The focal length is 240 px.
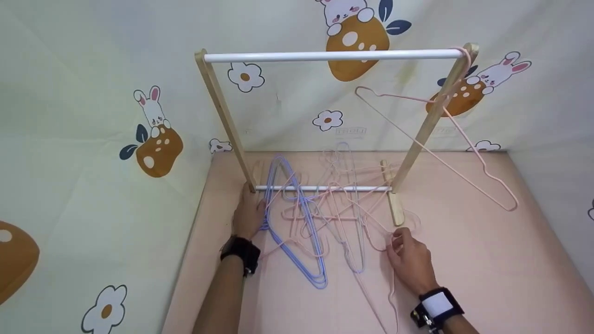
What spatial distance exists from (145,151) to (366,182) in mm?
597

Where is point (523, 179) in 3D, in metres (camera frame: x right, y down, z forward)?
(0.694, 0.043, 0.755)

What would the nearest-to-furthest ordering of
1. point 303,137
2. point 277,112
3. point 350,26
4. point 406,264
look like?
1. point 350,26
2. point 406,264
3. point 277,112
4. point 303,137

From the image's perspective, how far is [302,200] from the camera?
2.309 ft

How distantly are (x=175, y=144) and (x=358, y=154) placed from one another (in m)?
0.559

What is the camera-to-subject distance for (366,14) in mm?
444

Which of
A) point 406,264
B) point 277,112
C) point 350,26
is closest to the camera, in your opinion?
point 350,26

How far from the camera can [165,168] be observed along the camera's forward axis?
0.568 meters

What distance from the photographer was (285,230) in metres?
0.685

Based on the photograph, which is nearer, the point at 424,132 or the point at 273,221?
the point at 424,132

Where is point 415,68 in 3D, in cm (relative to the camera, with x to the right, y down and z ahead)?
(25.8, -21.9, 54.6)

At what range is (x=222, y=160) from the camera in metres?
0.846

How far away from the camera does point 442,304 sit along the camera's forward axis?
1.519ft

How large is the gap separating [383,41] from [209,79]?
0.327m

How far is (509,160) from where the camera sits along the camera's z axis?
79.9 centimetres

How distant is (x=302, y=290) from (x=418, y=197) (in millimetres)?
422

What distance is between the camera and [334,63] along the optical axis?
524 millimetres

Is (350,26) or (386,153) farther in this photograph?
(386,153)

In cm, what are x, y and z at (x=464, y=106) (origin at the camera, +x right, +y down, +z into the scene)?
(42.7, -15.4, 63.0)

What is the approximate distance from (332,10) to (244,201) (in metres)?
0.489

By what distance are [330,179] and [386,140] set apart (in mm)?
222

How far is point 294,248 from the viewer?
2.136ft

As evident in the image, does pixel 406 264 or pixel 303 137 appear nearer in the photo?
pixel 406 264
